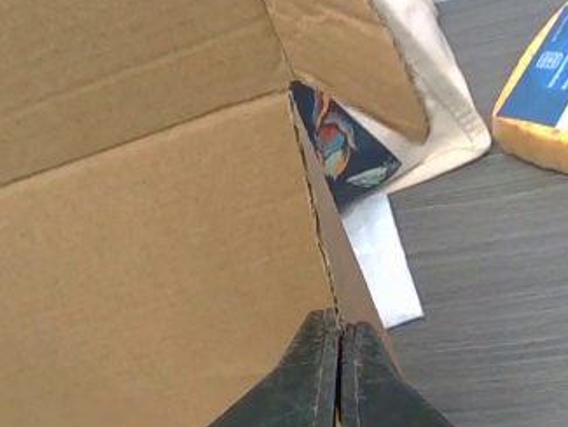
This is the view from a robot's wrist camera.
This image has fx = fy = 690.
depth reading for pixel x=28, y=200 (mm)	188
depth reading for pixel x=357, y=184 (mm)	413
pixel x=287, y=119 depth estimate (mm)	174
